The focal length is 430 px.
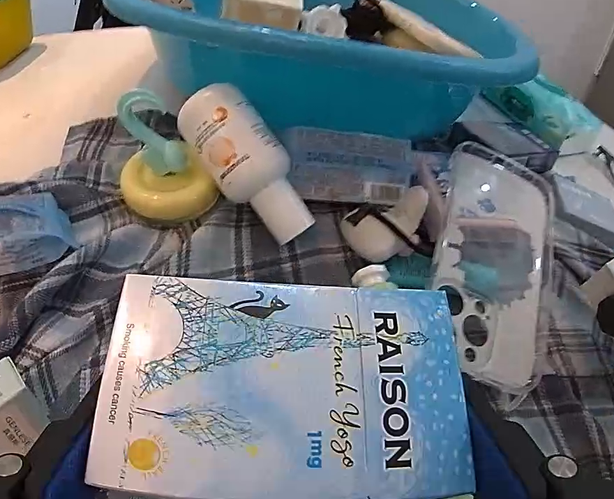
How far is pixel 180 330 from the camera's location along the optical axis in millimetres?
98

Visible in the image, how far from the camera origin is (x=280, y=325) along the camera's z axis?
0.334 feet

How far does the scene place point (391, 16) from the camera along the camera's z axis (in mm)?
323

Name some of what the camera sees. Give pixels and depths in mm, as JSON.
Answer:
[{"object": "teal hook", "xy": [162, 181], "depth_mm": 220}]

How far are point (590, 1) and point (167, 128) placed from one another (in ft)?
5.971

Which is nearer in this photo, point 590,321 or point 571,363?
point 571,363

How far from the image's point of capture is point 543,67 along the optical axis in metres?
1.488

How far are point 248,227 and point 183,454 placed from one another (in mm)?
154

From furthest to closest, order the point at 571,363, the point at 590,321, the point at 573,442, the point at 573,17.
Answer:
1. the point at 573,17
2. the point at 590,321
3. the point at 571,363
4. the point at 573,442

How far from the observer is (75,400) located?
0.470 ft

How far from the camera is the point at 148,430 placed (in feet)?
0.270

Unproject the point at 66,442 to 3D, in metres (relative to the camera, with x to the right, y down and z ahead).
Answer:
(-0.051, 0.041, 0.074)

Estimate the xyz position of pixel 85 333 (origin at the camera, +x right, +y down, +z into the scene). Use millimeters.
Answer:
(-94, 36, 163)

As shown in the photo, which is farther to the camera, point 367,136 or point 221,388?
point 367,136

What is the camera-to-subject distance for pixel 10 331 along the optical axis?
0.147 metres

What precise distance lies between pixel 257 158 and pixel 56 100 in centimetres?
22.0

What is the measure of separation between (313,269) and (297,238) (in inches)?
0.87

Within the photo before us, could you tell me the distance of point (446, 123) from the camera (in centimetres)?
28.5
